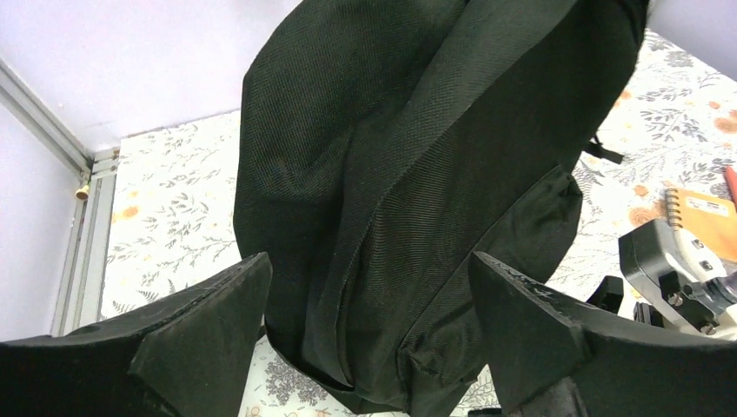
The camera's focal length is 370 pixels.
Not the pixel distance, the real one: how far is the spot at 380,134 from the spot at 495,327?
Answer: Straight line: 80mm.
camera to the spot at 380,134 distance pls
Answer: Depth: 144mm.
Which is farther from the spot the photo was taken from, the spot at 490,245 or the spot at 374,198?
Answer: Probably the spot at 490,245.
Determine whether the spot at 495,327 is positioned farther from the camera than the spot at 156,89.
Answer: No
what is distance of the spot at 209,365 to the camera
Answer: Approximately 97mm.
